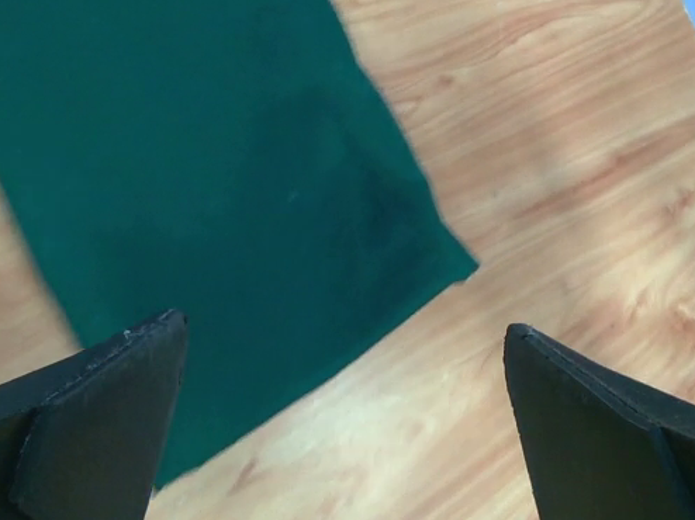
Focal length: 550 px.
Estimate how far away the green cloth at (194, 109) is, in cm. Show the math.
Actual size ~ 19.0 cm
Opposite edges: (14, 210), (341, 28)
Size in the image = sqrt((341 - 14)**2 + (210 - 28)**2) = 374 px
Depth = focal length * actual size / size in the image = 550 * 19.0 / 374 = 27.9 cm
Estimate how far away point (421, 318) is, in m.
0.360
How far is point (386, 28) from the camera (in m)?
0.378
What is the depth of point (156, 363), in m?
0.129
